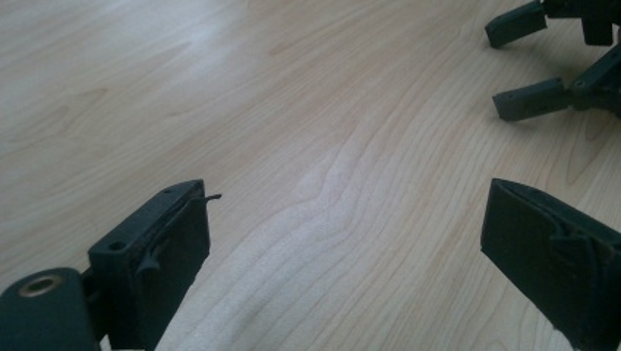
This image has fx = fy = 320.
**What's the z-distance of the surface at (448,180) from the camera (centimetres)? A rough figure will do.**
20 centimetres

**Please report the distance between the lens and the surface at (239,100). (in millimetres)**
221 millimetres

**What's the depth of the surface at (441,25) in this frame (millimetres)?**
289 millimetres

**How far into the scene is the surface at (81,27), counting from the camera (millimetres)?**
245 millimetres

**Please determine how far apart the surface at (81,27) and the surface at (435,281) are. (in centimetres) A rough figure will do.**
31 centimetres

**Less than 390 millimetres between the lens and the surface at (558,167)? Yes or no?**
Yes

